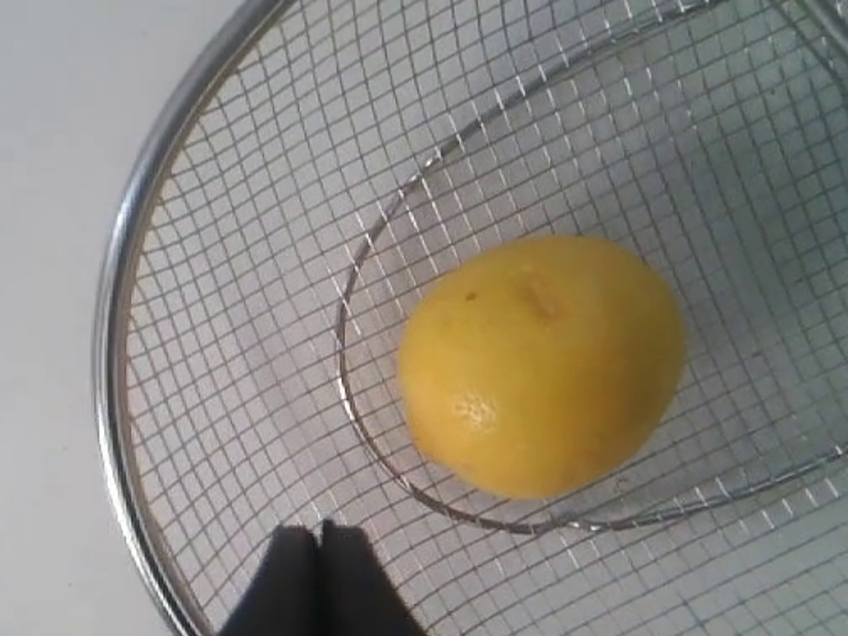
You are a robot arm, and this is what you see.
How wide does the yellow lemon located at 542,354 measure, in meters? Roughly 0.060 m
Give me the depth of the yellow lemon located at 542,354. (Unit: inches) Roughly 6.5 in
